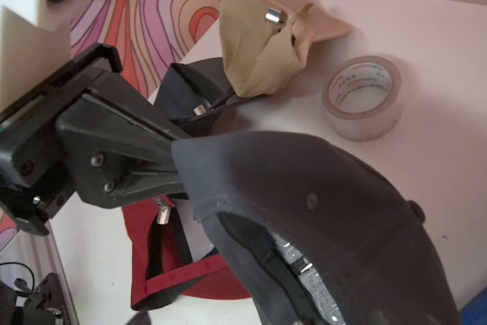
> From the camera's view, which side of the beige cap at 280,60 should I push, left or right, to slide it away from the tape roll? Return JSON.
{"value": "right"}
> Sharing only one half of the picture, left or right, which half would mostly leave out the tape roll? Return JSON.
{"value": "left"}
